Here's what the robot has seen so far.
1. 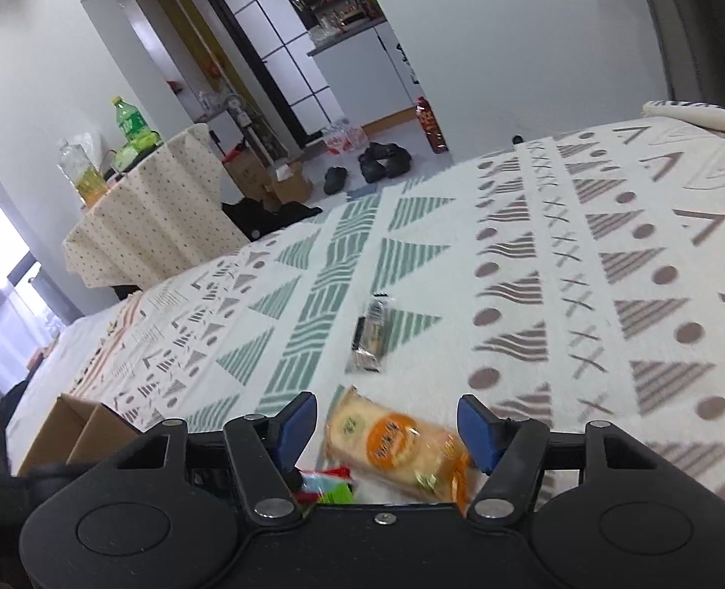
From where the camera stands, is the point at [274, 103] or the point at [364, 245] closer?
Should be the point at [364, 245].
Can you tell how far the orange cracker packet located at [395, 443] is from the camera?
Its depth is about 17.5 centimetres.
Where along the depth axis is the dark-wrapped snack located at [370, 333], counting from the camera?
It's 25.9 centimetres away.
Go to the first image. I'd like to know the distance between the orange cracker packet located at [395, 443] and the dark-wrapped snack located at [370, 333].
Close to 9.7 centimetres.
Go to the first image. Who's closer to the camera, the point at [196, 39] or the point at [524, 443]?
Going with the point at [524, 443].
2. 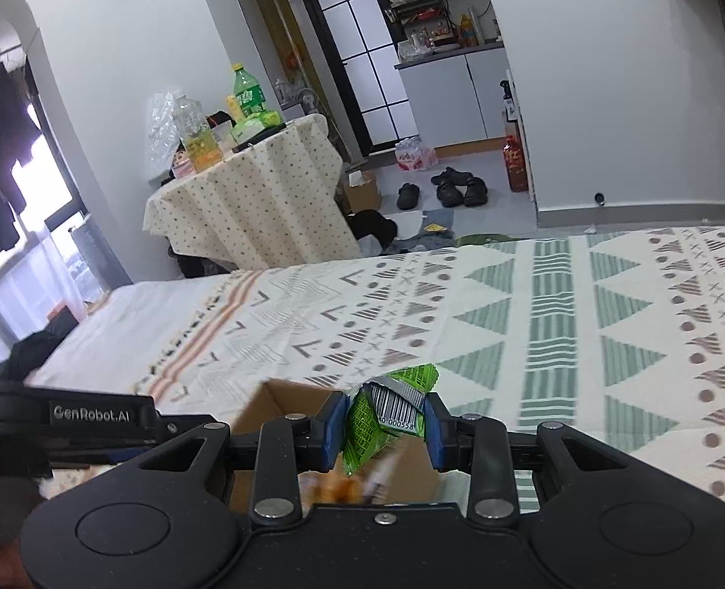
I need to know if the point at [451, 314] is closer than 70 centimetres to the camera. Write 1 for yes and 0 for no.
1
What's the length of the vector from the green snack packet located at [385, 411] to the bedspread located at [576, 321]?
Straight line: 33.2 centimetres.
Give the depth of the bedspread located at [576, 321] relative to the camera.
I'd estimate 36.6 centimetres.
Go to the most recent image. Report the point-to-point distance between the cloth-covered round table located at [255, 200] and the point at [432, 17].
The distance is about 247.3 centimetres.
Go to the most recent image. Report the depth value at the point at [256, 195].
It's about 87.2 centimetres away.
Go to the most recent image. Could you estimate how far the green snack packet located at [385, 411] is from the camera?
Roughly 12.5 centimetres.
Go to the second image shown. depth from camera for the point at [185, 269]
Around 140.6 centimetres.
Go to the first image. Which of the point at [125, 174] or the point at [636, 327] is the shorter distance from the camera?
Going with the point at [636, 327].
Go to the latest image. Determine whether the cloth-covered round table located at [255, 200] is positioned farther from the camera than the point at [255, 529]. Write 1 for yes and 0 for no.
1
